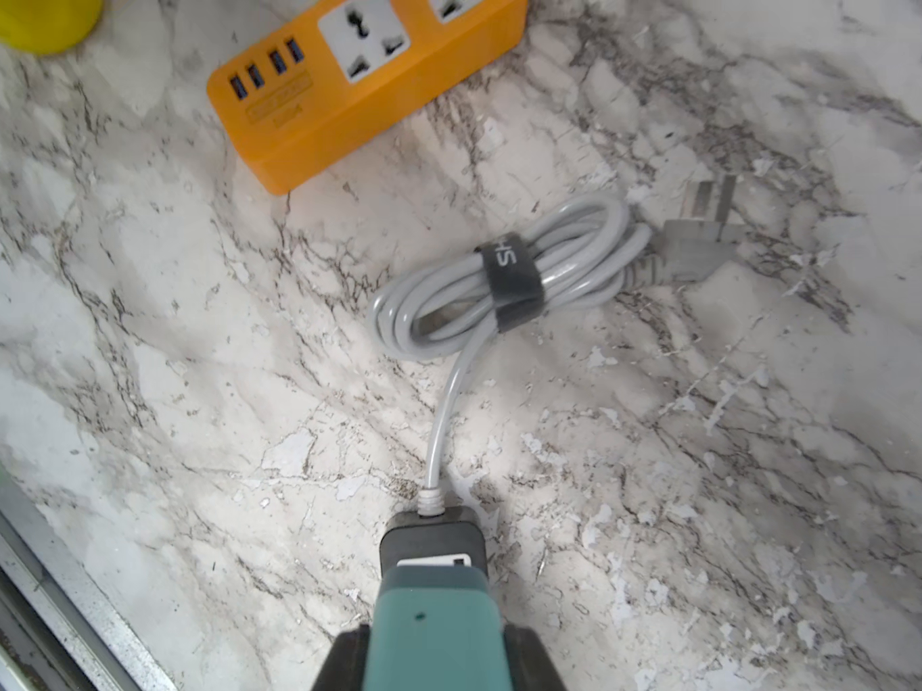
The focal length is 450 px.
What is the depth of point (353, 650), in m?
0.084
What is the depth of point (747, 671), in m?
0.230
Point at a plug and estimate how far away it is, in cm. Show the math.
Pixel: (690, 260)
Endpoints: (667, 220), (728, 260)
Size in the image = sqrt((728 - 667)**2 + (260 - 220)**2) = 73 px
Real size ~ 3.8 cm
Depth = focal length * real size / size in the image = 450 * 3.8 / 73 = 23.4 cm
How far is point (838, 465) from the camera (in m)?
0.232
